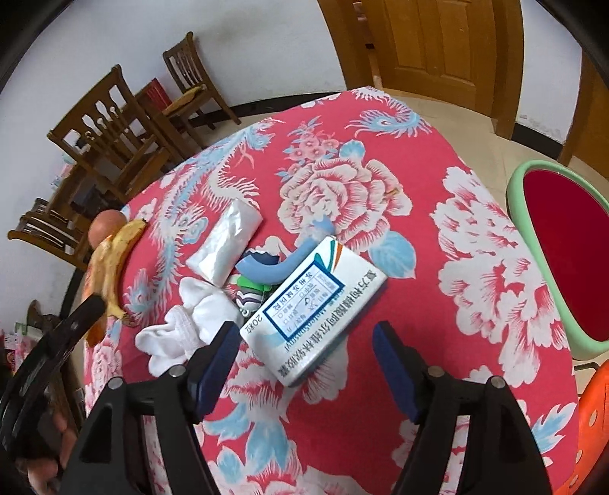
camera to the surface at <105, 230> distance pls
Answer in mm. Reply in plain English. It's 247 mm away.
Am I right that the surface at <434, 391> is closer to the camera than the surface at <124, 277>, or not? yes
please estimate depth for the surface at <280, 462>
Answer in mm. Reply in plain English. 114 mm, roughly.
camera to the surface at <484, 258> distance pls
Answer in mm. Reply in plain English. Around 132 mm.
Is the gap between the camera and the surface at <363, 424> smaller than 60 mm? no
